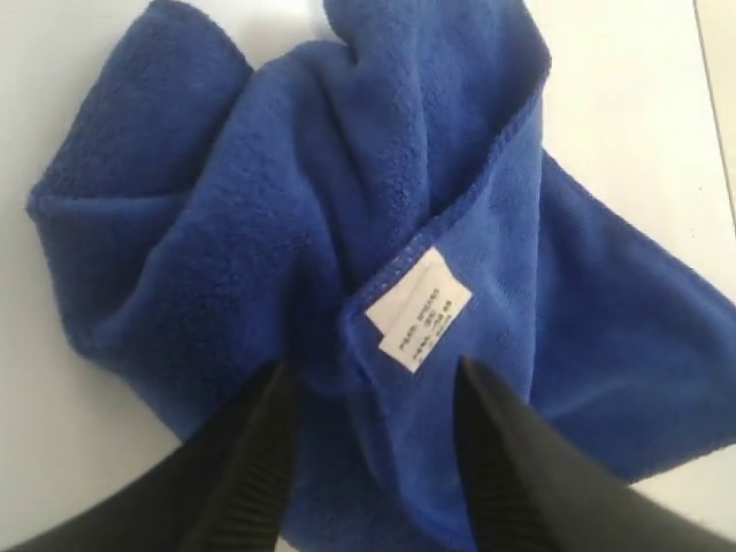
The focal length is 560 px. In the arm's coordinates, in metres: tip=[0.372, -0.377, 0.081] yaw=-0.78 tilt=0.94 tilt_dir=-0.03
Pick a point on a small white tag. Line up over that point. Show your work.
Small white tag: at (438, 299)
Where the gripper would land: (231, 396)
Gap right in the picture ~ 0.030 m
Gap up in the picture ~ 0.025 m
Picture right, in the arm's axes = (cos(yaw), sin(yaw)) = (cos(-0.78), sin(-0.78)) = (0.711, -0.703)
Picture up, in the arm's axes = (-sin(yaw), cos(yaw)) = (0.703, 0.711)
Move = gap right * picture right + gap up * picture up = 0.030 * (0.711, -0.703) + 0.025 * (0.703, 0.711) = (0.039, -0.003) m
Goal = tip + move = (0.372, -0.377) + (0.039, -0.003) = (0.411, -0.380) m
Length of the move = sqrt(0.039**2 + (-0.003)**2) = 0.039 m
Lined up before the move (within 0.02 m)? 0.039 >= 0.02, so no
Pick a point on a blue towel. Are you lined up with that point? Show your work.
Blue towel: at (225, 212)
Where the gripper would land: (231, 396)
Gap right in the picture ~ -0.025 m
Gap up in the picture ~ 0.041 m
Picture right, in the arm's axes = (cos(yaw), sin(yaw)) = (cos(-0.78), sin(-0.78)) = (0.711, -0.703)
Picture up, in the arm's axes = (-sin(yaw), cos(yaw)) = (0.703, 0.711)
Move = gap right * picture right + gap up * picture up = -0.025 * (0.711, -0.703) + 0.041 * (0.703, 0.711) = (0.011, 0.047) m
Goal = tip + move = (0.372, -0.377) + (0.011, 0.047) = (0.383, -0.330) m
Length of the move = sqrt(0.011**2 + 0.047**2) = 0.048 m
Lined up (within 0.02 m)? 0.048 >= 0.02, so no
